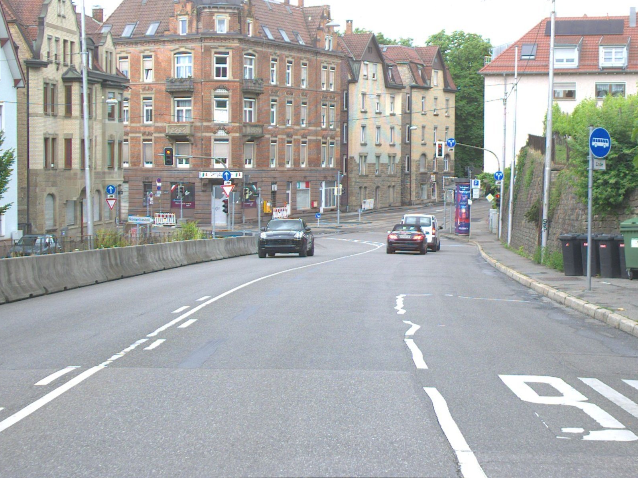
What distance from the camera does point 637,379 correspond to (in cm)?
1327

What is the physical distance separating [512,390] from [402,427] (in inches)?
100

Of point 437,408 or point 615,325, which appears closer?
point 437,408

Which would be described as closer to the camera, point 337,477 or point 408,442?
point 337,477

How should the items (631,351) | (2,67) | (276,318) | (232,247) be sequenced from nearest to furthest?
(631,351) → (276,318) → (232,247) → (2,67)

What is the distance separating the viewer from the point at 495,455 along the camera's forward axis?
878 cm

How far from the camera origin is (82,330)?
1828cm

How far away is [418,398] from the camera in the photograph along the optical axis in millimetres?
11268

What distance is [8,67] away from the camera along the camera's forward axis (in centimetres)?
7449

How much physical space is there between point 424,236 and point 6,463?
54.3 meters

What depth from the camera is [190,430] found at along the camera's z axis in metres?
9.51

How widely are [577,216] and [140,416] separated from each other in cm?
3057

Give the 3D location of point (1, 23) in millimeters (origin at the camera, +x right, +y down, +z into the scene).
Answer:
(-16915, -11446, 73086)

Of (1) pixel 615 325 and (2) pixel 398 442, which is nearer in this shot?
(2) pixel 398 442

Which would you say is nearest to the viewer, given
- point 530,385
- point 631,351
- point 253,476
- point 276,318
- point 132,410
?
point 253,476

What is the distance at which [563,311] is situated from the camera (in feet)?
76.9

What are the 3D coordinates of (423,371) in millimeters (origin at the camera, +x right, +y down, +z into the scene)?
(1018, 1278, 13264)

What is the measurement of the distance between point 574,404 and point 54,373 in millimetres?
4982

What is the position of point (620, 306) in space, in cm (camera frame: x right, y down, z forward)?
(486, 109, 2198)

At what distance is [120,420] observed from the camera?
10.1 metres

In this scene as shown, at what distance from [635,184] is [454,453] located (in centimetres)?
2595

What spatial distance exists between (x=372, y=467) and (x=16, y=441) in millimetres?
2458

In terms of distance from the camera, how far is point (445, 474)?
801 centimetres
